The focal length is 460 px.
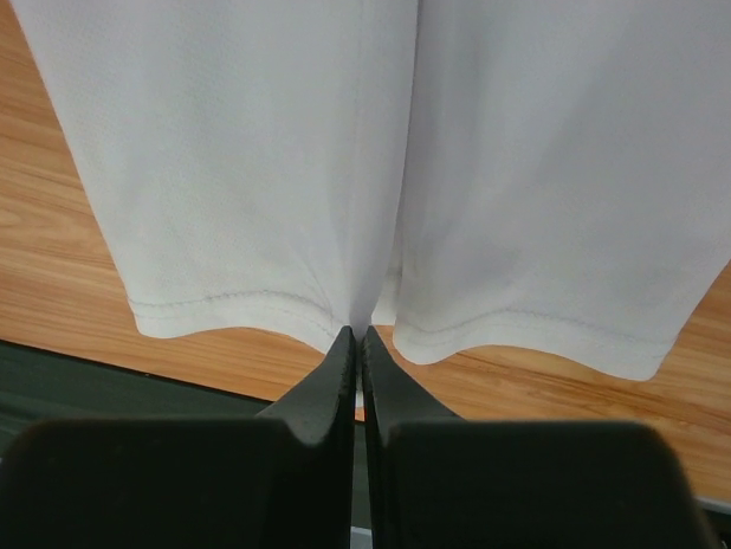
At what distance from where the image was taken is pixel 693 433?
227 mm

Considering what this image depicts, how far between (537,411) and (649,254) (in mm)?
101

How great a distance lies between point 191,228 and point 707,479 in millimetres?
300

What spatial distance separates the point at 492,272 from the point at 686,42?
8.5 cm

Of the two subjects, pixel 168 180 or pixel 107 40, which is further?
pixel 168 180

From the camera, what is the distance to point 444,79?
126mm

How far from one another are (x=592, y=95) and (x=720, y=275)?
90mm

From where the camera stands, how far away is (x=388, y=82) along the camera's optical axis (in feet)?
0.411

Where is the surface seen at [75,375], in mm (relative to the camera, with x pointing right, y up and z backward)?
(-148, -52, -231)

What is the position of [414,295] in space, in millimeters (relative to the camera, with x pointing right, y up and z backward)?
(18, -8, -171)

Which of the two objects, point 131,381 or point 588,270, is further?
point 131,381

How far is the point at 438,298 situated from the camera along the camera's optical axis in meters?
0.171

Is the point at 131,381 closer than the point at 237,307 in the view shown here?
No

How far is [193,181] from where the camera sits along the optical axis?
15.0 centimetres

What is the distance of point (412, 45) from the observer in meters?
0.119

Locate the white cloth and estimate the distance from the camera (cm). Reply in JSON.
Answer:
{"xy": [286, 172], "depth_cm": 14.8}

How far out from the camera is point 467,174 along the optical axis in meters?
0.143

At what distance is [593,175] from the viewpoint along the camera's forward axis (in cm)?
14.3
